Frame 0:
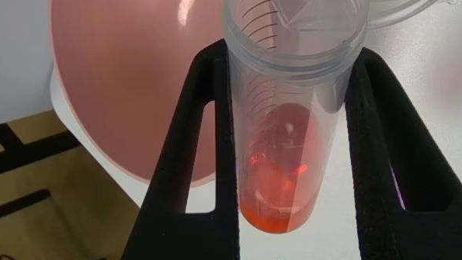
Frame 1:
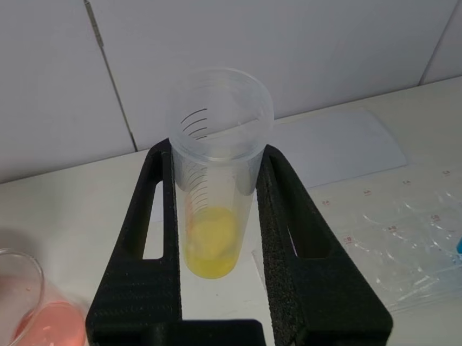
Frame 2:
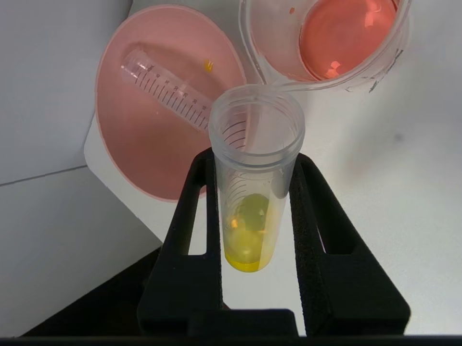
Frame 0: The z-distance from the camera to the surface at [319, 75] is 10.5 cm.
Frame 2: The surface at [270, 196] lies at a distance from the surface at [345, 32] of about 17.9 cm.
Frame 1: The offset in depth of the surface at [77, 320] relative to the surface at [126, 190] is -9.6 cm.
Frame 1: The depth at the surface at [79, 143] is 41.1 cm.
